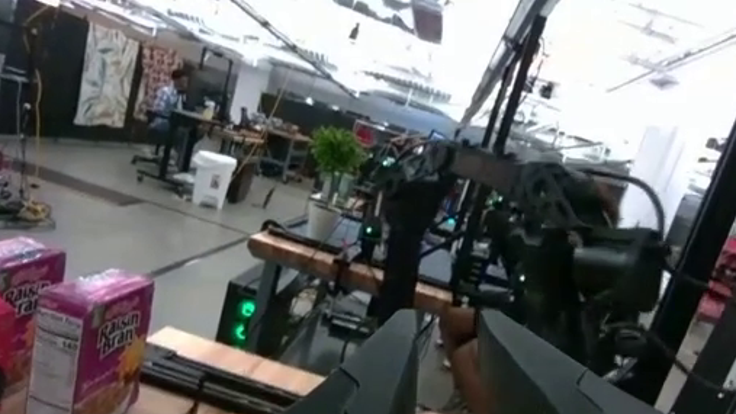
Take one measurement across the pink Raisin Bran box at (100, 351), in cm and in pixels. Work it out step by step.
True span ≈ 8.1 cm
Opposite edges: (34, 343), (141, 356)
Span in pixels = √((141 - 34)² + (356 - 343)²) = 108 px
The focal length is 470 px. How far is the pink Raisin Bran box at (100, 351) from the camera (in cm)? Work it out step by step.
Depth = focal length × true span / span in pixels = 470 × 8.1 / 108 = 35.2 cm
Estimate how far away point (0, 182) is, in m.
3.607
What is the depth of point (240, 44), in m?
5.203
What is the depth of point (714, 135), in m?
4.778
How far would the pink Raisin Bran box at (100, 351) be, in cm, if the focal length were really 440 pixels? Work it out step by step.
Depth = focal length × true span / span in pixels = 440 × 8.1 / 108 = 33.0 cm
